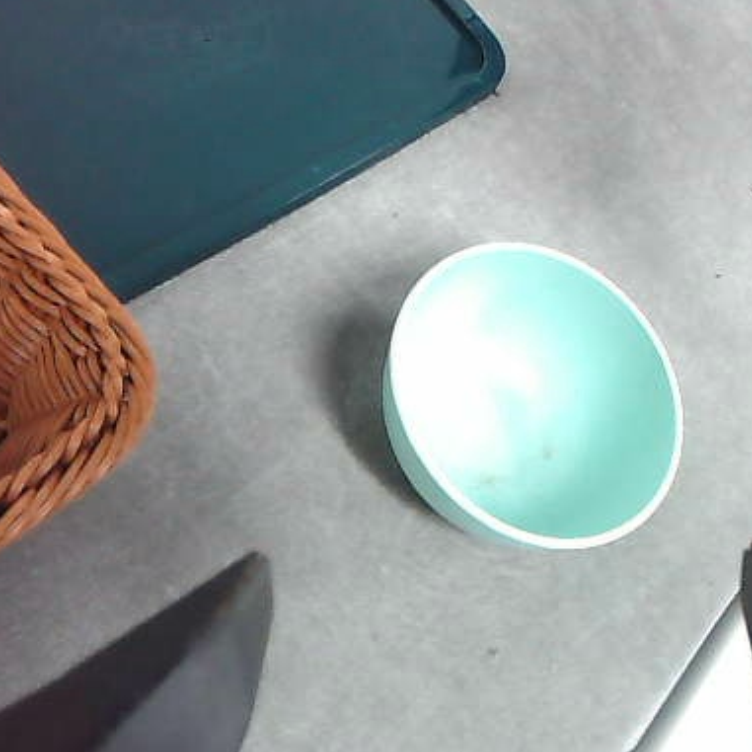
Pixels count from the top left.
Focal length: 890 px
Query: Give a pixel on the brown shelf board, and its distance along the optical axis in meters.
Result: I can't see the brown shelf board here.
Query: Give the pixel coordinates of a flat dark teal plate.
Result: 162,62
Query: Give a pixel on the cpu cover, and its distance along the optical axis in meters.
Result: I don't see any cpu cover in this image.
